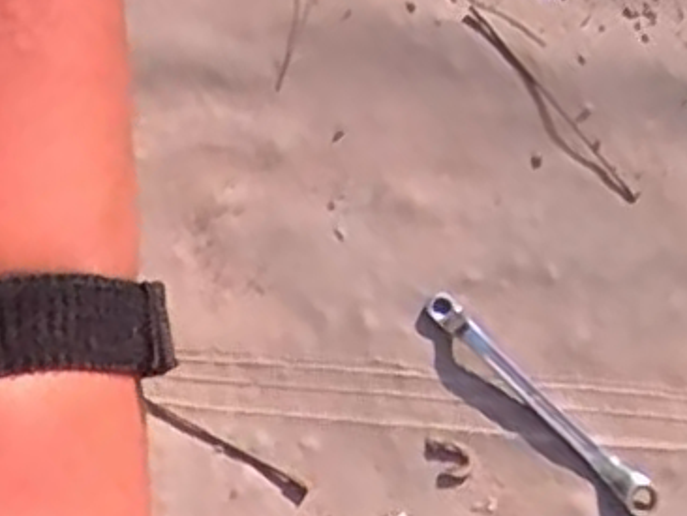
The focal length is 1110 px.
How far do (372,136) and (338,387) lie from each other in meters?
0.133

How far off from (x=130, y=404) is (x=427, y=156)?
0.350 metres

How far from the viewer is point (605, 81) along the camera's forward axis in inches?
22.89

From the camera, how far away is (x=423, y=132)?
0.583 meters

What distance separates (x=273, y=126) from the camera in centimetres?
58.7

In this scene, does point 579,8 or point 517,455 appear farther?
point 579,8

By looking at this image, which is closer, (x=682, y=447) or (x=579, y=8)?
(x=682, y=447)

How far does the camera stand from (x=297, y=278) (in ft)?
1.861

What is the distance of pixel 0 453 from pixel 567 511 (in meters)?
0.362

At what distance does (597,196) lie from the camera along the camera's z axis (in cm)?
56.9

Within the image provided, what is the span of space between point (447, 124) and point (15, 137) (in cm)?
37.3

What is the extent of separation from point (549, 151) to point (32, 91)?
1.270 ft

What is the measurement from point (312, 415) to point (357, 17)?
0.702 feet

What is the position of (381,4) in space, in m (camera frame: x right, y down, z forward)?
(0.021, -0.138, 0.598)

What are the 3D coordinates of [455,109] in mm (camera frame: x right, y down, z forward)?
(59, -78, 582)

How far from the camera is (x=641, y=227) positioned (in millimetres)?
563

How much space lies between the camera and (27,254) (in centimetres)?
23.0

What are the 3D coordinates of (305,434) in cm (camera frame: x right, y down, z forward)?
(-1.9, 8.5, 54.5)

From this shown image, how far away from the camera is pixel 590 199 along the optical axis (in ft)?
1.868

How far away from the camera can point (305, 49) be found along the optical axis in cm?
59.4
